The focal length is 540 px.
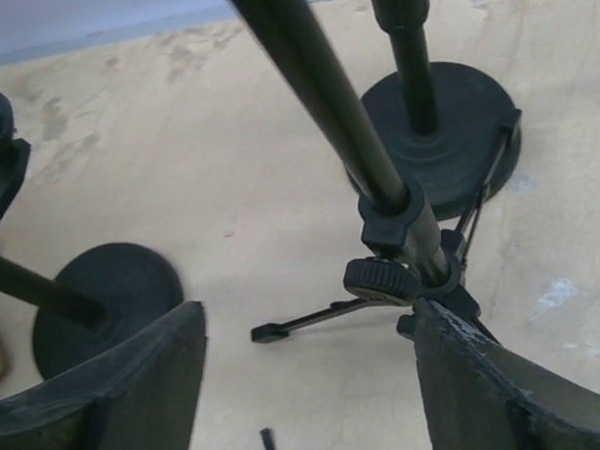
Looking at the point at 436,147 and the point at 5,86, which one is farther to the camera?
the point at 5,86

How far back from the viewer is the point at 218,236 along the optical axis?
36.5cm

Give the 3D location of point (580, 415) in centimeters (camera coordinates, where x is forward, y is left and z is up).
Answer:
(6.9, -3.7, -2.5)

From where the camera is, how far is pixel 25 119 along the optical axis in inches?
19.00

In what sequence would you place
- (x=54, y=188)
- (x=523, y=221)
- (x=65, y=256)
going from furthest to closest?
(x=54, y=188), (x=65, y=256), (x=523, y=221)

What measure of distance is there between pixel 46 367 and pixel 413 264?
0.904ft

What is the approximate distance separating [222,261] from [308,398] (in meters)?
0.107

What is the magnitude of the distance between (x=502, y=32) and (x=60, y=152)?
0.352m

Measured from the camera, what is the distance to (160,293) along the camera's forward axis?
0.342 m

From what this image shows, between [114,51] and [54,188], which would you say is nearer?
[54,188]

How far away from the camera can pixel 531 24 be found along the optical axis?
358 millimetres

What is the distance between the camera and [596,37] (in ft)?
1.109

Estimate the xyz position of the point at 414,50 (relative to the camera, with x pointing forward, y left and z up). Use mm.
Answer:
(262, -55, 84)

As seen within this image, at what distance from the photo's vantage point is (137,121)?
0.437 metres

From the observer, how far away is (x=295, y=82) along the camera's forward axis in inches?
3.80

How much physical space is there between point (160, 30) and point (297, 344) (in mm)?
311

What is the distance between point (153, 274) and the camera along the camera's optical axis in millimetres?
350

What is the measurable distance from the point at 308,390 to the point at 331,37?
259 mm

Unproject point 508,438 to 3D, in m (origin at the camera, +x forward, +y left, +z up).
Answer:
(0.074, -0.029, -0.030)

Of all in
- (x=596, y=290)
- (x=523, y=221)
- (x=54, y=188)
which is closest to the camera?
(x=596, y=290)

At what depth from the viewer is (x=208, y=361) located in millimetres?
328

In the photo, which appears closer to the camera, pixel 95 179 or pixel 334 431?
pixel 334 431

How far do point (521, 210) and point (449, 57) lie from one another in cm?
12.5
